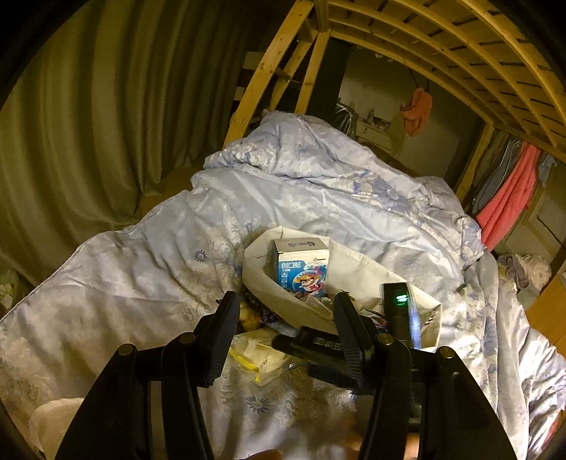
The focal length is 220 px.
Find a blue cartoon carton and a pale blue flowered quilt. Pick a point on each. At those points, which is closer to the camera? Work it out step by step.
Blue cartoon carton: pixel (301, 259), depth ≈ 33.7 cm
Pale blue flowered quilt: pixel (140, 285), depth ≈ 23.5 cm
Depths: 23.5 < 33.7
Answer: pale blue flowered quilt
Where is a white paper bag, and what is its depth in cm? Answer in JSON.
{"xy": [352, 272], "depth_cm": 40.2}
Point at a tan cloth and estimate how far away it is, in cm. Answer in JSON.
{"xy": [126, 96], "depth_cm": 68.6}
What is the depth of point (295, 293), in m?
0.366
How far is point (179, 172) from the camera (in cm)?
152.0
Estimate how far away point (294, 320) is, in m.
0.301
